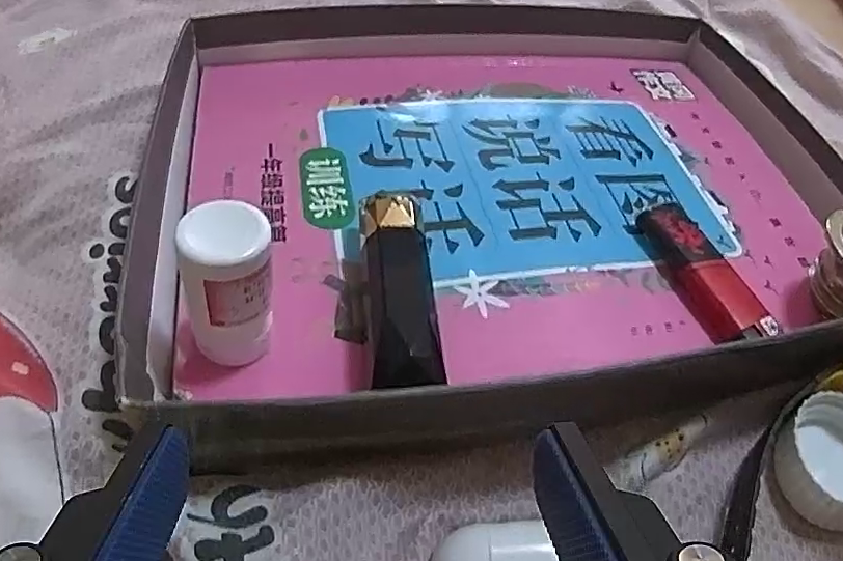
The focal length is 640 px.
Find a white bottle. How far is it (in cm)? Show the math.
Position in the image: (223, 240)
Edges: (181, 283), (271, 283)
Apparent size = 271 − 181 = 90 px
Actual size ≈ 2.5 cm
Distance = focal length × actual size ÷ apparent size = 640 × 2.5 ÷ 90 = 17.8 cm
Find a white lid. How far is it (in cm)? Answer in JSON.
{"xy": [835, 454], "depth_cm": 18.1}
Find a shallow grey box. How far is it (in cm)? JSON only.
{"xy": [235, 436], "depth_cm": 16.5}
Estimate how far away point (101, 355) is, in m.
0.201
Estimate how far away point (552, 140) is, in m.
0.285
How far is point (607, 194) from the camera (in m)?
0.261
